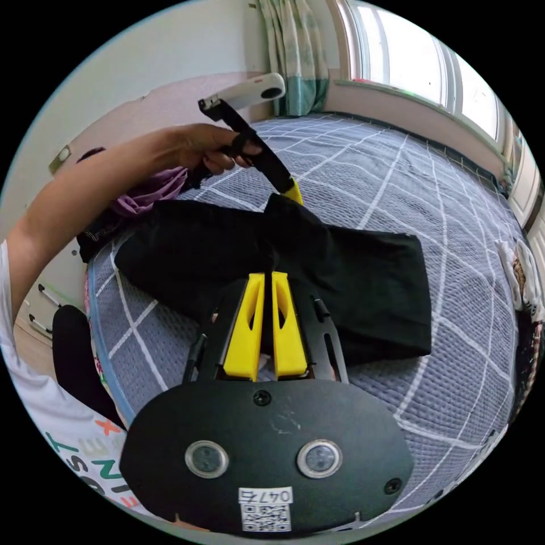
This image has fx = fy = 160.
What is the depth value of the surface at (x=317, y=272)?
a. 209 mm b. 110 mm c. 397 mm d. 753 mm
=> a
What is the depth value of the surface at (x=402, y=180)?
a. 343 mm b. 196 mm
=> a
What is the depth value of the surface at (x=212, y=223)?
a. 181 mm b. 277 mm c. 118 mm
=> b
What is the depth value of the surface at (x=359, y=285)?
a. 193 mm b. 94 mm c. 135 mm d. 66 mm
=> a
What is the depth value of the surface at (x=354, y=209)?
a. 592 mm b. 290 mm
=> b
